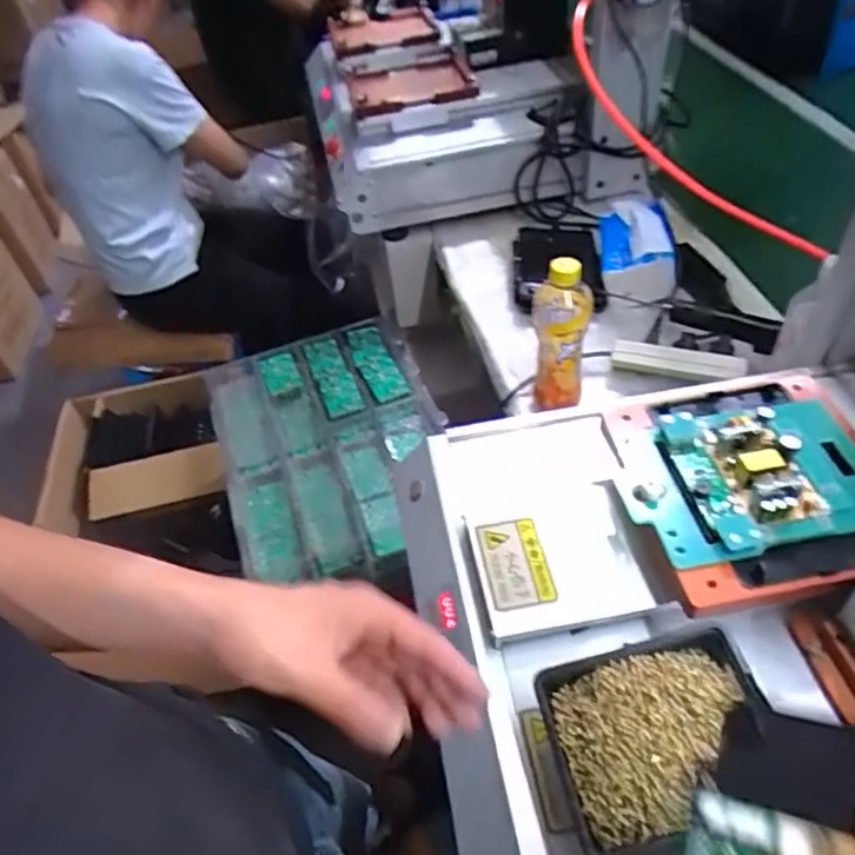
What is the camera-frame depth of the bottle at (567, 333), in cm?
82.1
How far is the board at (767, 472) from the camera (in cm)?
52.8
